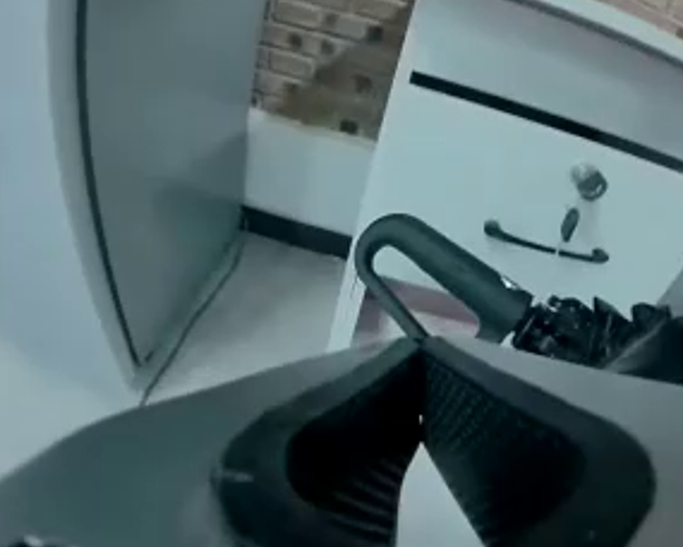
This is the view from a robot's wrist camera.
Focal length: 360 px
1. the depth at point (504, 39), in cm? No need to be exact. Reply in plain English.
I'd say 22 cm.
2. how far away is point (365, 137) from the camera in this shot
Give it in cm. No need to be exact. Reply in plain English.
The camera is 85 cm from point (365, 137).
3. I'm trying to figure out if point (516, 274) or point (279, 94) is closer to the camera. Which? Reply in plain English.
Point (516, 274), I think.
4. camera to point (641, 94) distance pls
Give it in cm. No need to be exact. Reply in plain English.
Close to 21 cm.
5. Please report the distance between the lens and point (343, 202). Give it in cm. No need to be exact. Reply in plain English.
93 cm or so.
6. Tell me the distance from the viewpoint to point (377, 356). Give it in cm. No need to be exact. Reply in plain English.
Point (377, 356) sits about 11 cm away.
